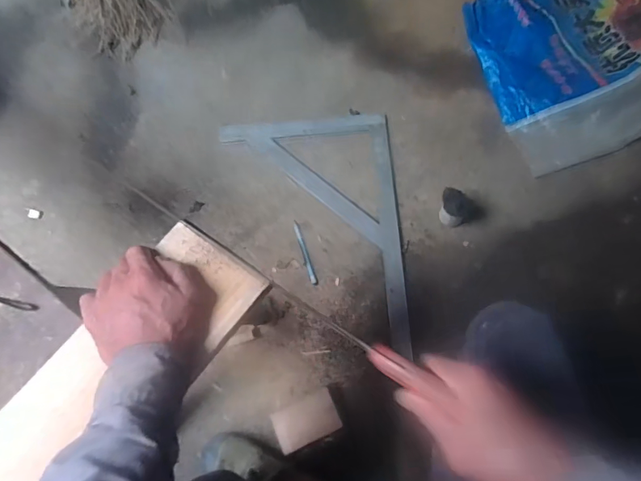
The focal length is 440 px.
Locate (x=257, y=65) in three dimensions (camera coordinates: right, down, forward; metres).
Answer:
(-0.149, -0.437, 1.119)

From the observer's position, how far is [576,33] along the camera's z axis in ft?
3.385

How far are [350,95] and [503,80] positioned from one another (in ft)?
1.222

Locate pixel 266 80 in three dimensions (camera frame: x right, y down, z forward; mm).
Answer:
(-126, -398, 1113)

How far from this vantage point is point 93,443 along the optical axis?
13.88 inches

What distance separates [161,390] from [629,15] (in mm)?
1278

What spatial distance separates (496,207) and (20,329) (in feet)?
2.777

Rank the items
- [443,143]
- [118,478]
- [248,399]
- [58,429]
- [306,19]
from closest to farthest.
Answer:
[118,478], [58,429], [248,399], [443,143], [306,19]

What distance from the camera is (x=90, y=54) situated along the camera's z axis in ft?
3.876

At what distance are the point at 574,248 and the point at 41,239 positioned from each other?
1.187 metres

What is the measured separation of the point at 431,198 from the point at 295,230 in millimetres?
315

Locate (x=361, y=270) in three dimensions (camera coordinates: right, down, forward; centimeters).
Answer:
(9.5, 6.5, 96.0)

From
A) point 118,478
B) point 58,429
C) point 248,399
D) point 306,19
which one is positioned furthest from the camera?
point 306,19

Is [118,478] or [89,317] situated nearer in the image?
[118,478]

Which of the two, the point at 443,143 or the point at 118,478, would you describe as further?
the point at 443,143

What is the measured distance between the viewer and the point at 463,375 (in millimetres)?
340

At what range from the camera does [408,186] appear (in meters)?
0.993

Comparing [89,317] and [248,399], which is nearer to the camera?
[89,317]

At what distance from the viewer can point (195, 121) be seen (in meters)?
1.106

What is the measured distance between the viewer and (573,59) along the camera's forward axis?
101.0cm

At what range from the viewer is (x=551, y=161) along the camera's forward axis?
0.938 metres

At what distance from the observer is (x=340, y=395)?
2.914 feet

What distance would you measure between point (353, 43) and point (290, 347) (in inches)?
29.60
